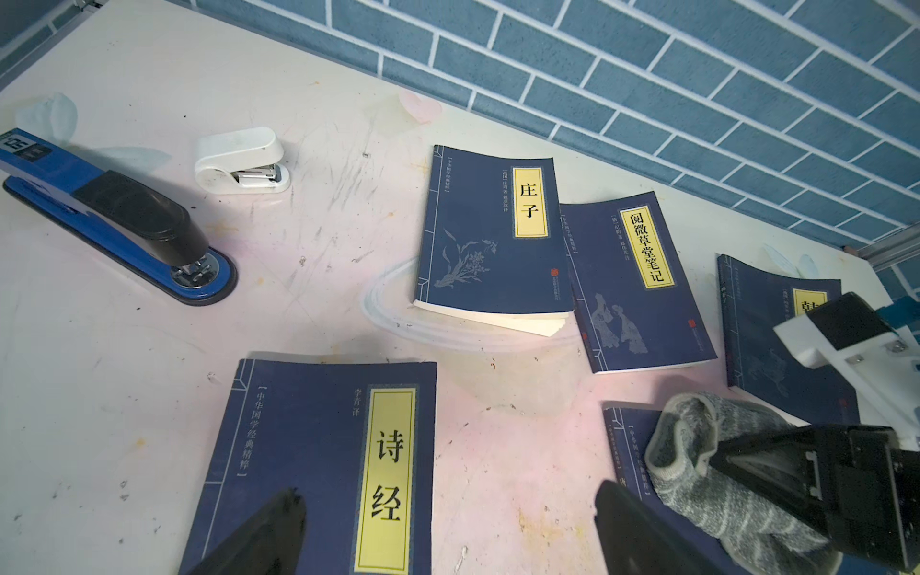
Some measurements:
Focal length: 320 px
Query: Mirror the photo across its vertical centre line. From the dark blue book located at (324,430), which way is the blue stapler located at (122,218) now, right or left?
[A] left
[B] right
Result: B
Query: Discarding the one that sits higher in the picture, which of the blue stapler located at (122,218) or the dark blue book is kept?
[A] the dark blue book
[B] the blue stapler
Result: A
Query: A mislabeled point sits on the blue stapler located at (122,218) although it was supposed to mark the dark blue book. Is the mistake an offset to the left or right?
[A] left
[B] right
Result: A
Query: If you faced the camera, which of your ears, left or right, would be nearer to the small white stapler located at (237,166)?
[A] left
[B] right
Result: B
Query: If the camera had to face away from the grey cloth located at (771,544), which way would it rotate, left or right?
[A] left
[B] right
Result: A
